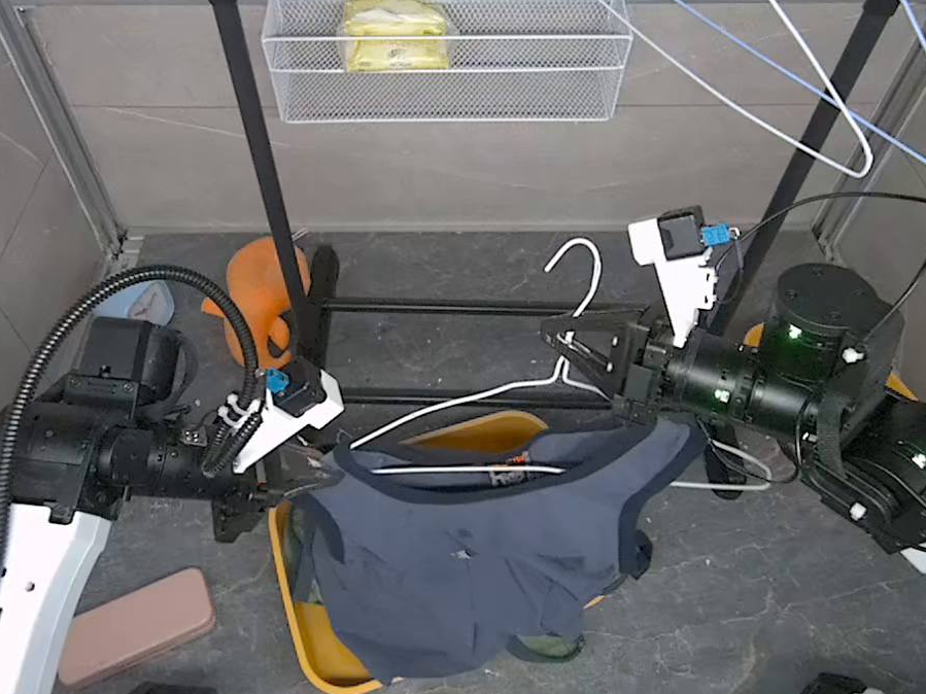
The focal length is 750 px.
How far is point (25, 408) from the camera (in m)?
0.430
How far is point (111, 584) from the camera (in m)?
0.876
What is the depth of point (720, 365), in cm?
51.0
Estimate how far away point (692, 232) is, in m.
0.507
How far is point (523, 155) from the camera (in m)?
1.167
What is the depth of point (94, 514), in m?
0.443
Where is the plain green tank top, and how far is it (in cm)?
(550, 645), 76.5 cm
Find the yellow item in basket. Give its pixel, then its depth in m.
(382, 35), 0.887 m
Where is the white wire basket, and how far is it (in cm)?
(375, 51), 87.9 cm
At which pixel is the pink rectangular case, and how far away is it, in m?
(101, 637), 0.839 m
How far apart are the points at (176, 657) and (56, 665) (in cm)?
44.2
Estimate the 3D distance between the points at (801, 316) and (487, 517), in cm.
36.3
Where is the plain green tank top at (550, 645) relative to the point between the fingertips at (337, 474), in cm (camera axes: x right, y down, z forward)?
20.1, 20.5, 12.9
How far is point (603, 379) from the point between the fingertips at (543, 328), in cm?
6.1
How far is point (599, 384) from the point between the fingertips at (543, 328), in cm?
6.3
